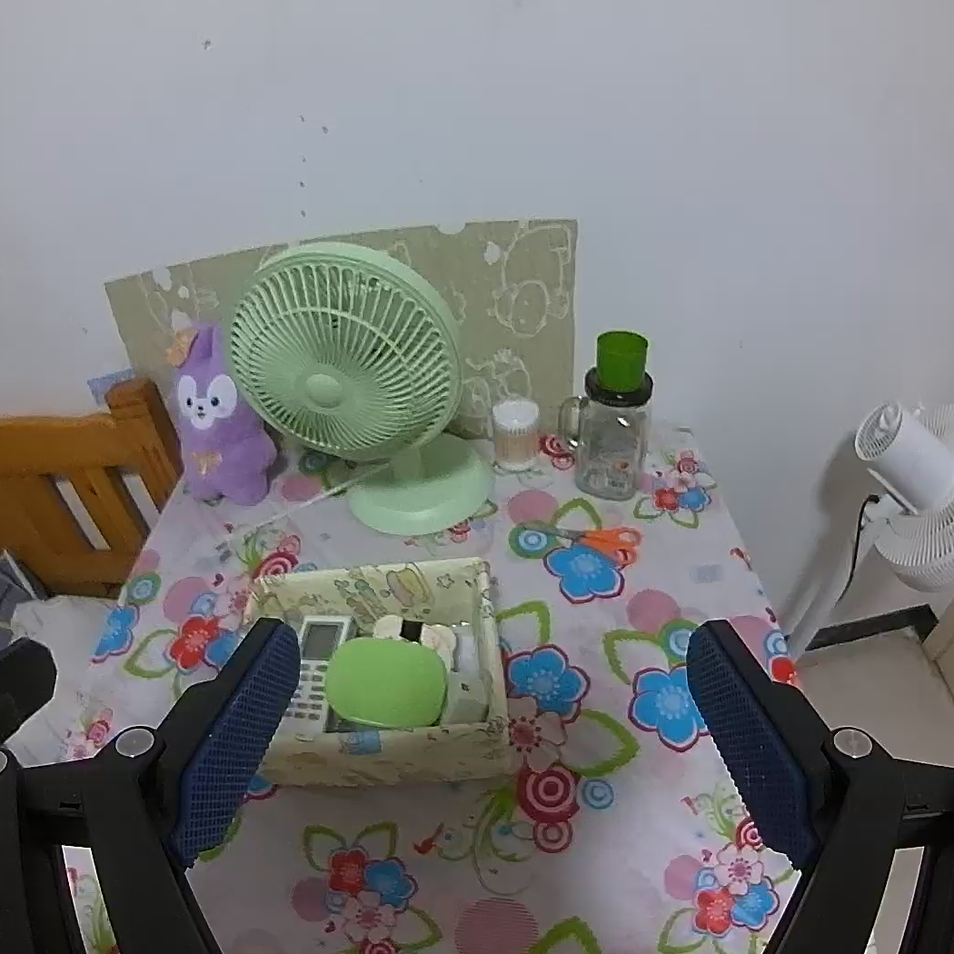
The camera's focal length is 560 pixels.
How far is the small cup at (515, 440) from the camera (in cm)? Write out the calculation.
Actual span: about 8.6 cm
Edges: (515, 397), (515, 468)
Span in pixels = 468 - 397 = 71 px
Depth = focal length * actual span / span in pixels = 560 * 8.6 / 71 = 67.8 cm
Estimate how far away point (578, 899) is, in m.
0.311
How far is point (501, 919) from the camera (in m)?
0.301
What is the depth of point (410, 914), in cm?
30.6
